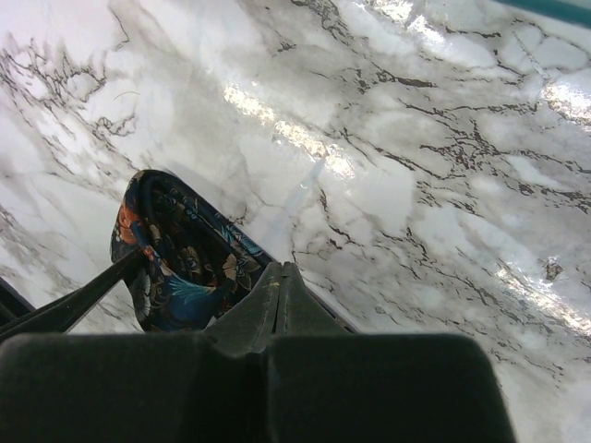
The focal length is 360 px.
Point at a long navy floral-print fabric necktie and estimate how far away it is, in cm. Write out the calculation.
Position in the image: (204, 265)
Endpoints: (133, 302), (213, 209)
Span in pixels = √((213 - 133)² + (302 - 209)²) = 123 px
Physical span ≈ 5.8 cm
Depth = focal length × physical span / span in pixels = 360 × 5.8 / 123 = 17.0 cm
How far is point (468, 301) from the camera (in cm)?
14.9
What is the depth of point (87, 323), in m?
0.28
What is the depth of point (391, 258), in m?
0.16
